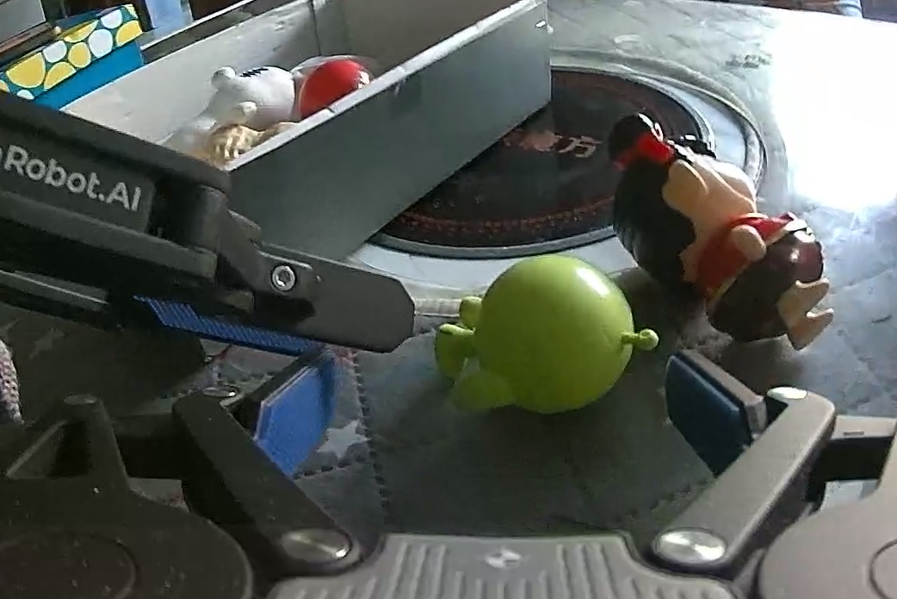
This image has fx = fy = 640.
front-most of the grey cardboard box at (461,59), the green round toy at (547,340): the green round toy
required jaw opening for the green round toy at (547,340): 6.1 cm
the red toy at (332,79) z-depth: 35.0 cm
